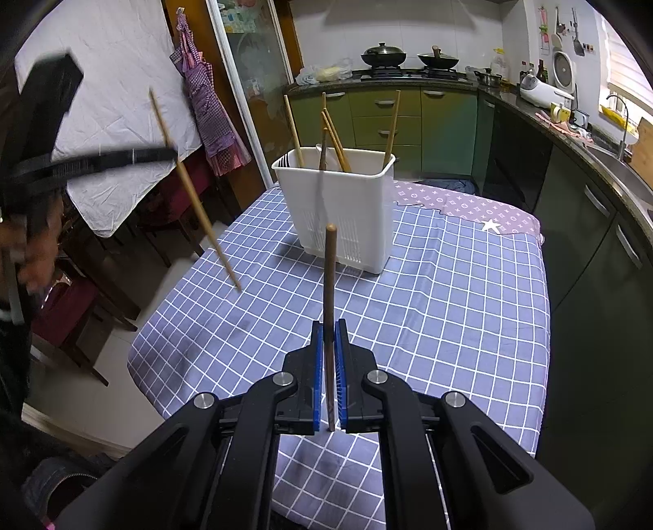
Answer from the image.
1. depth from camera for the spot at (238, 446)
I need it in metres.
0.047 m.
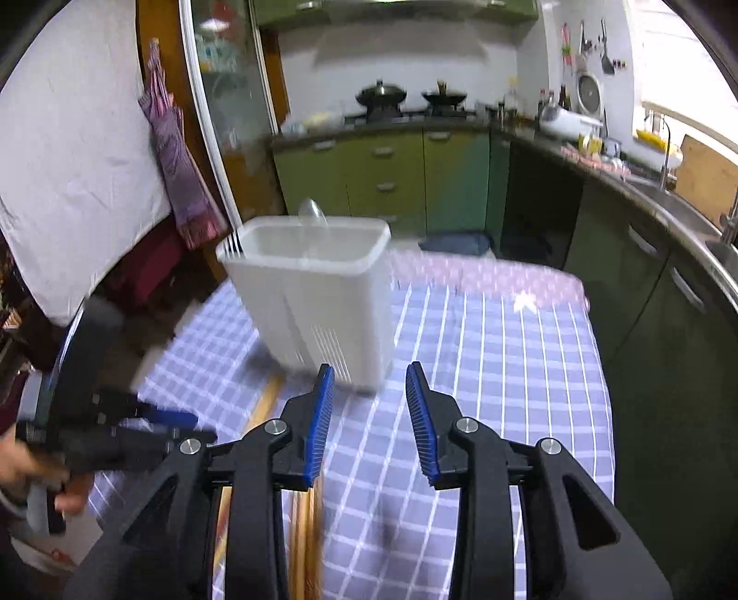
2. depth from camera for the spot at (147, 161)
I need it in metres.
0.838 m.
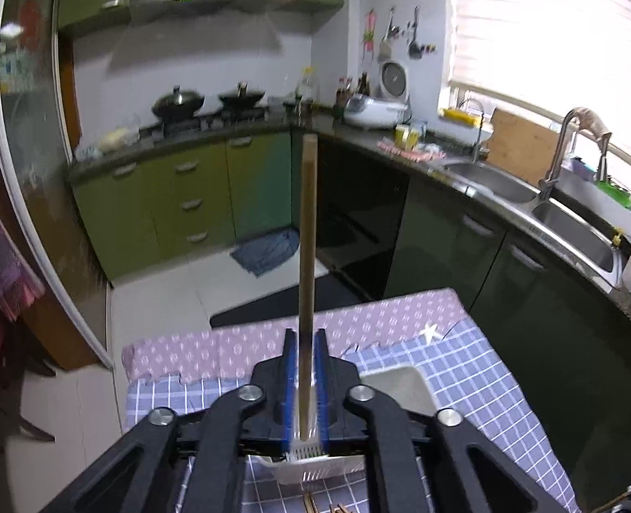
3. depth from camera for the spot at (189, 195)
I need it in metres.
1.444 m.
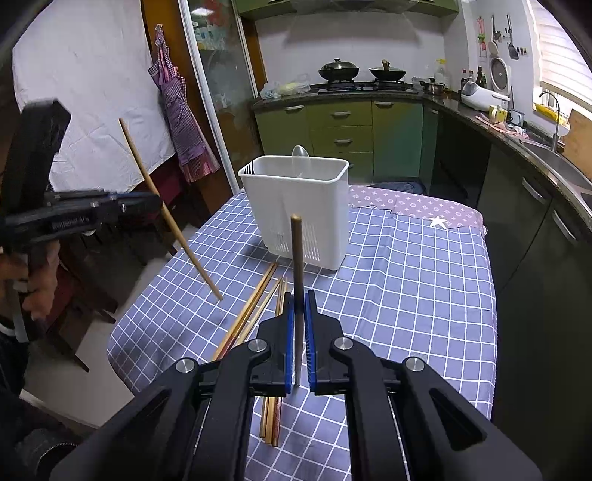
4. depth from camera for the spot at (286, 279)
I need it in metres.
0.354 m.
